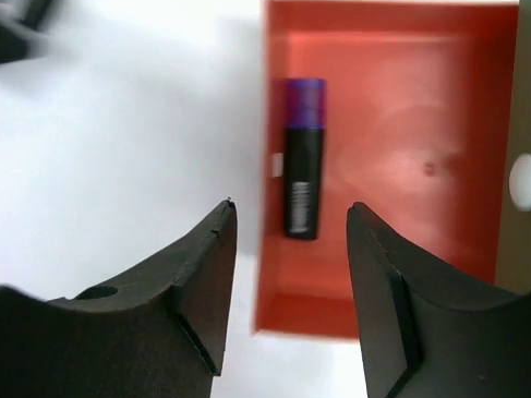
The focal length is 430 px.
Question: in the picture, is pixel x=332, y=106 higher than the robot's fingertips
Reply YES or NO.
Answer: YES.

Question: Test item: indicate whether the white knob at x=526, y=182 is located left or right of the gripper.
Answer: Right.

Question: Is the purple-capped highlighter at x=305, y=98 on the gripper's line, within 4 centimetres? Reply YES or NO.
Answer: NO.

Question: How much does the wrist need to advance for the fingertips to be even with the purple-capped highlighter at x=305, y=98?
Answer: 12.2 centimetres.

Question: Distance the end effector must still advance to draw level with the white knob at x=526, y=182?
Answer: 1.6 centimetres.

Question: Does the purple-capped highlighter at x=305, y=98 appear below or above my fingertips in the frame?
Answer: Above.

